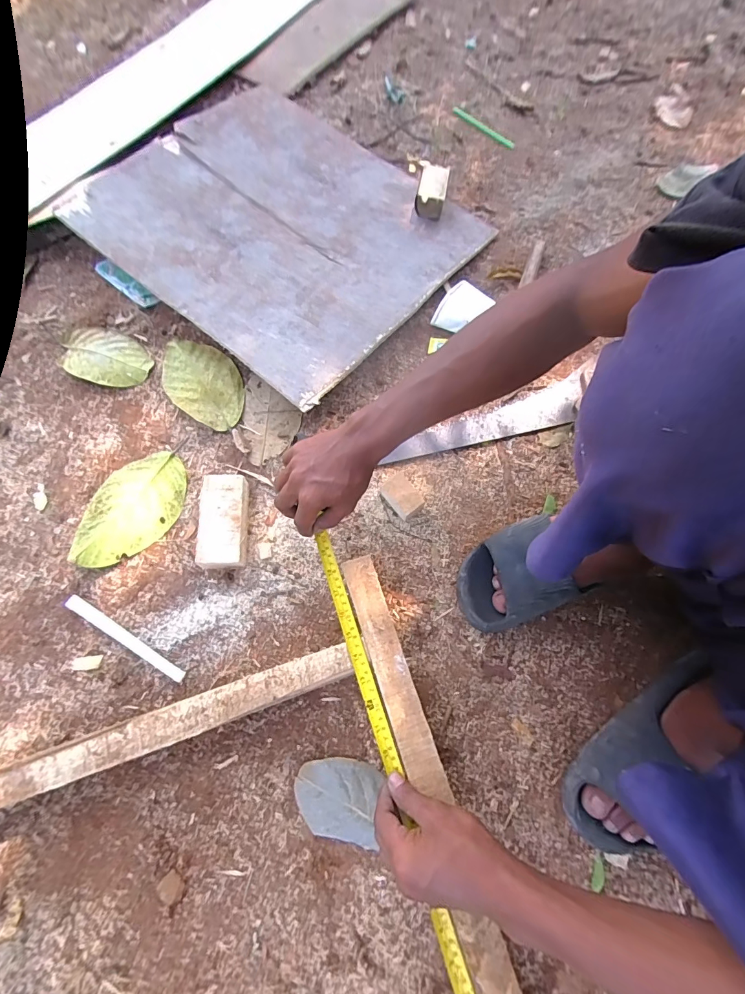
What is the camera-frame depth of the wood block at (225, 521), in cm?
54.3
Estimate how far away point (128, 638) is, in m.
0.503
